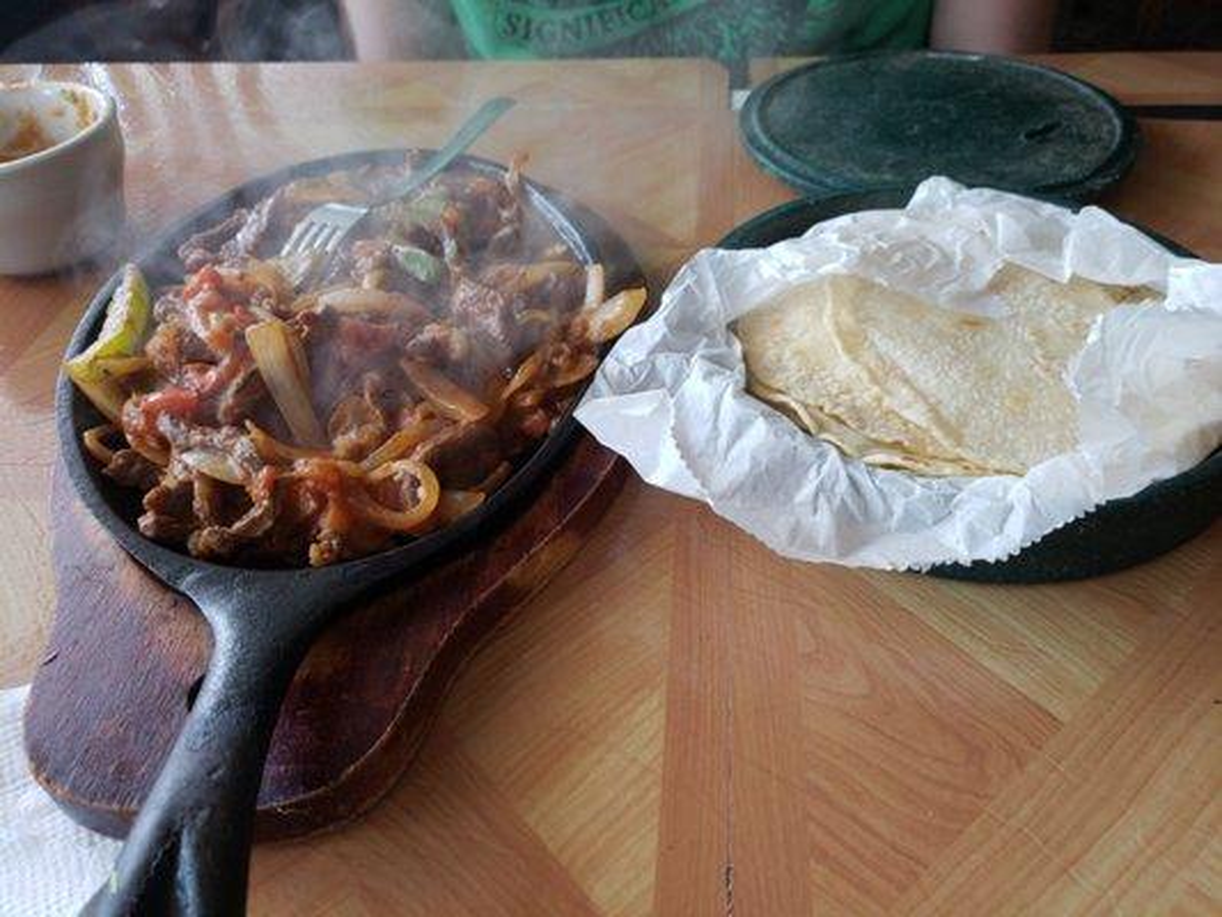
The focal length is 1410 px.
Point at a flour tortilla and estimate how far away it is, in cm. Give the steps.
Pixel: (929, 372)
Opposite edges: (746, 358), (1062, 377)
Size in the image = sqrt((1062 - 746)^2 + (377 - 358)^2) = 317 px
Actual size ≈ 10.4 cm
Depth = focal length * actual size / size in the image = 1410 * 10.4 / 317 = 46.3 cm
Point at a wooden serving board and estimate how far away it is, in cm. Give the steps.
Pixel: (333, 691)
Opposite edges: (26, 732), (622, 484)
Size in the image = sqrt((622 - 26)^2 + (732 - 484)^2) = 646 px
Actual size ≈ 19.2 cm
Depth = focal length * actual size / size in the image = 1410 * 19.2 / 646 = 41.9 cm
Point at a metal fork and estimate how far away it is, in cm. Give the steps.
Pixel: (349, 216)
Opposite edges: (280, 255), (512, 104)
Size in the image = sqrt((512 - 280)^2 + (255 - 104)^2) = 277 px
Actual size ≈ 11.0 cm
Depth = focal length * actual size / size in the image = 1410 * 11.0 / 277 = 56.0 cm
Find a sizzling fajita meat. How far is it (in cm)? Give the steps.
Pixel: (345, 370)
Opposite edges: (97, 457), (643, 292)
Size in the image = sqrt((643 - 97)^2 + (457 - 292)^2) = 570 px
Actual size ≈ 19.9 cm
Depth = focal length * actual size / size in the image = 1410 * 19.9 / 570 = 49.2 cm
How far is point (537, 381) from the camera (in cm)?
49.9
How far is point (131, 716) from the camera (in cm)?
41.0
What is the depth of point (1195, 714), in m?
0.41
